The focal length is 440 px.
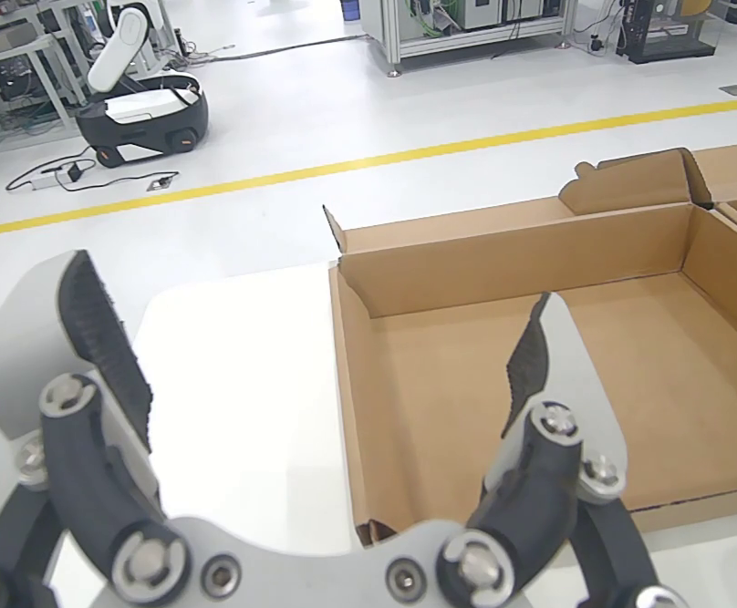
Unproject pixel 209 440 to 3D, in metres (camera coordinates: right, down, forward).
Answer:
(-0.129, 0.112, 0.350)

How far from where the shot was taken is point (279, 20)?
162.15 inches

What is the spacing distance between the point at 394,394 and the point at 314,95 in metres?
2.773

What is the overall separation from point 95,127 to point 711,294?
261.2 centimetres

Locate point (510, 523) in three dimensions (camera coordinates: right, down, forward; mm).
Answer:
(22, 35, 74)

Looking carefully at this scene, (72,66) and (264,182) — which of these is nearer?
(264,182)

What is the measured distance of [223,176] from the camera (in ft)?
6.868

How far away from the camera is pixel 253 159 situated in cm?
218.0

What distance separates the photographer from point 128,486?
0.237 ft

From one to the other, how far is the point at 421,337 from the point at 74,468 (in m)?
0.340

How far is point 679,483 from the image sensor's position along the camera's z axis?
0.289 meters

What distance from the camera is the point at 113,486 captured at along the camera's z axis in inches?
2.71

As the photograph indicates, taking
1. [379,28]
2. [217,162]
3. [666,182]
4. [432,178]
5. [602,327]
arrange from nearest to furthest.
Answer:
[602,327]
[666,182]
[432,178]
[217,162]
[379,28]

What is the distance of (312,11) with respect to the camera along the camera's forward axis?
13.704ft

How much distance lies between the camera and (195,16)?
14.616 ft

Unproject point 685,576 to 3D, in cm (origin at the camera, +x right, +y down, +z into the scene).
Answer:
(17.4, 15.0, 25.5)

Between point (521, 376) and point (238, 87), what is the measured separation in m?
3.411

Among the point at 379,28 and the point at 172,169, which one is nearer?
the point at 172,169

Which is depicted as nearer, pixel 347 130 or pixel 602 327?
pixel 602 327

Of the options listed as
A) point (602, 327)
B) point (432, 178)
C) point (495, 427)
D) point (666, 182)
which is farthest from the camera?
point (432, 178)

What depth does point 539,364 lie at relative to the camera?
0.104 m

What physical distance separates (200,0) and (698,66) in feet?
17.579

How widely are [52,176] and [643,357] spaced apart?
300.2cm
